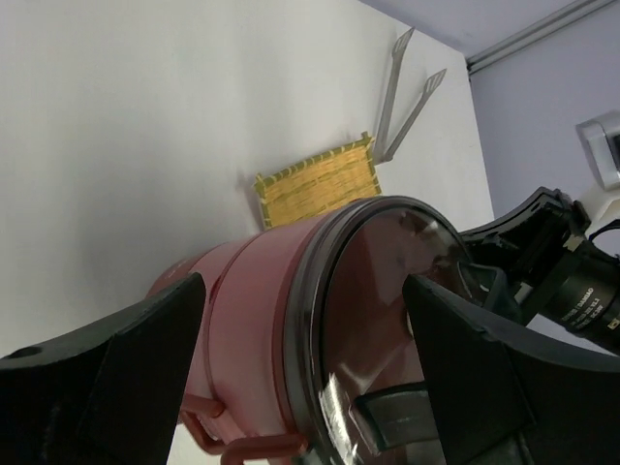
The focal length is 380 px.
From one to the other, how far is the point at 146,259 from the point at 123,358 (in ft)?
0.914

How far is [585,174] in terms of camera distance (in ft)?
2.405

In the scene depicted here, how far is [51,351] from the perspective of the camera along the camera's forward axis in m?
0.075

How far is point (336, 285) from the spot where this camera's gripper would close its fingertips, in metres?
0.015

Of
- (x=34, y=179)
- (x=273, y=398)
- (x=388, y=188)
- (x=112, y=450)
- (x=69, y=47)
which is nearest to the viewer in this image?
(x=112, y=450)

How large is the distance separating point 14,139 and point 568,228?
1.333ft

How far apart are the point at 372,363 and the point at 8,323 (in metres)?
0.273

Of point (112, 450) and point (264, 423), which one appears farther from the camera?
point (264, 423)

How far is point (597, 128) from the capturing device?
8.58 inches

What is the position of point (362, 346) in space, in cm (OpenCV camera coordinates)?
(2.2, 4.8, 16.3)

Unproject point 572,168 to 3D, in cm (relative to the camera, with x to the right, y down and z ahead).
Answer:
(52.3, -13.6, 75.0)

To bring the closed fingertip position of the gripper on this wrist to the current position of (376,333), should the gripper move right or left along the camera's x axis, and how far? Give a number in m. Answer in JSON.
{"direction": "right", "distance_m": 0.031}

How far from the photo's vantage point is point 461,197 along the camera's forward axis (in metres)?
0.719

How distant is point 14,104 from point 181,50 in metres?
0.168

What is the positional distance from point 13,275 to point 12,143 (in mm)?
104

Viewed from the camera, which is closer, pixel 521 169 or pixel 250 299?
pixel 250 299

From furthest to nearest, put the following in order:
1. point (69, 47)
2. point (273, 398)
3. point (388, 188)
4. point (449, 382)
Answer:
point (388, 188) > point (69, 47) > point (273, 398) > point (449, 382)

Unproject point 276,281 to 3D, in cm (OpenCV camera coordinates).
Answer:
(-1.6, 2.1, 17.3)

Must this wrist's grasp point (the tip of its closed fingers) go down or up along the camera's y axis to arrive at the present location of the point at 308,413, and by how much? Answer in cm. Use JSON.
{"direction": "down", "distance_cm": 4.9}

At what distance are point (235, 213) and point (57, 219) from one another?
0.534ft

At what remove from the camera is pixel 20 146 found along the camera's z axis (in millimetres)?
297

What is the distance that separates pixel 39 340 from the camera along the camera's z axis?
284 mm

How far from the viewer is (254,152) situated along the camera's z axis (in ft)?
1.431

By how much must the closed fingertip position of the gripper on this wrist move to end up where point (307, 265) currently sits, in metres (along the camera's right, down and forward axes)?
(0.000, -0.007, 0.012)

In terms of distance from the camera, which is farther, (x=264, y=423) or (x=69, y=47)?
(x=69, y=47)

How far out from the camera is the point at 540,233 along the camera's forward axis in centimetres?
24.3

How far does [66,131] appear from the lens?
319 millimetres
